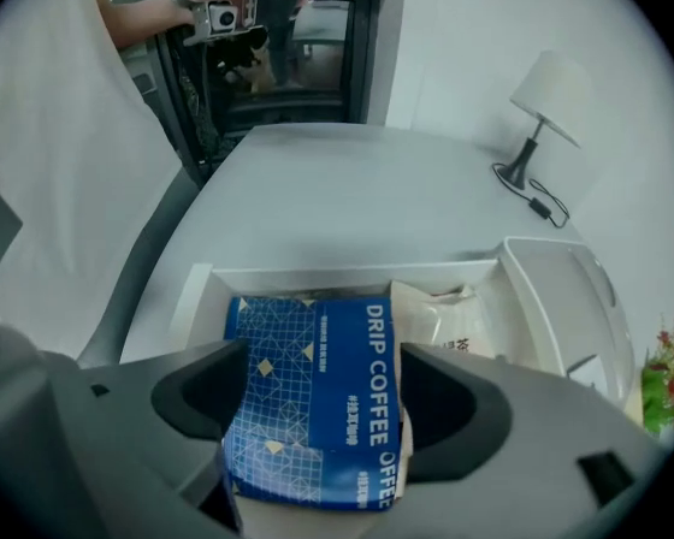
- Point to the blue drip-coffee packet, then give the depth in centimetres.
- (319, 360), 10.7 centimetres
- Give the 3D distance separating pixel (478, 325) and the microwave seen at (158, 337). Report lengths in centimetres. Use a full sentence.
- I can't find the microwave in this picture.
- Camera-to-open white box seen at (331, 272) range (centimetres)? Use a full sentence.
- The distance from the camera to the open white box seen at (331, 272) comes out to 11.6 centimetres.
